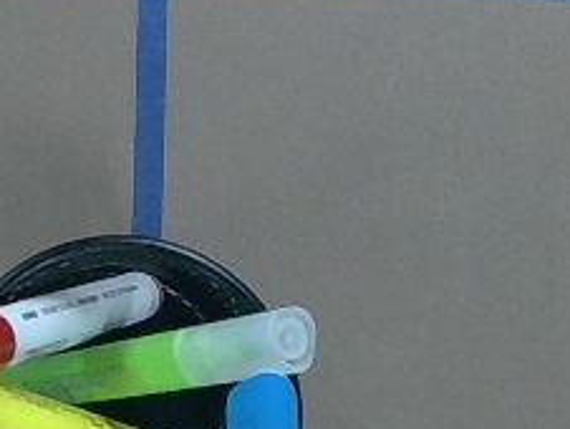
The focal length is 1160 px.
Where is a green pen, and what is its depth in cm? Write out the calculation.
Position in the image: (215, 354)
Edges: (154, 334), (166, 393)
Span in the image = sqrt((166 - 154)^2 + (393 - 334)^2) = 60 px
True span: about 1.5 cm
Distance from the camera = focal length * true span / span in the image = 1160 * 1.5 / 60 = 29.0 cm
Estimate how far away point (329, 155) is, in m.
0.391
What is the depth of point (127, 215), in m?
0.385
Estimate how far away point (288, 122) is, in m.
0.391
